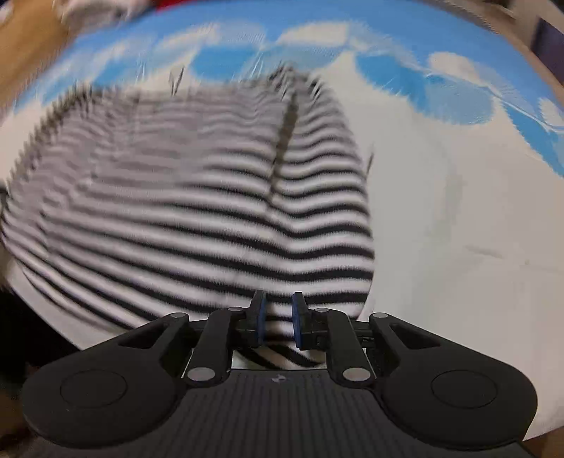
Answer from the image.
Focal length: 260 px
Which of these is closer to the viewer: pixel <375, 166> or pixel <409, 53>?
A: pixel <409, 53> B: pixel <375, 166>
B: pixel <375, 166>
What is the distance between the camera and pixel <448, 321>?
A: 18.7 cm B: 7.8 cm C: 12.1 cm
A: 18.7 cm
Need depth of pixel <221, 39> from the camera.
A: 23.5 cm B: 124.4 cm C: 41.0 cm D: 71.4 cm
C: 41.0 cm
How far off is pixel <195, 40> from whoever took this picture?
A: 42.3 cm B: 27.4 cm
A: 42.3 cm
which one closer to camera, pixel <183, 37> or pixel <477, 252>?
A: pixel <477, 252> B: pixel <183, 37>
A: pixel <477, 252>
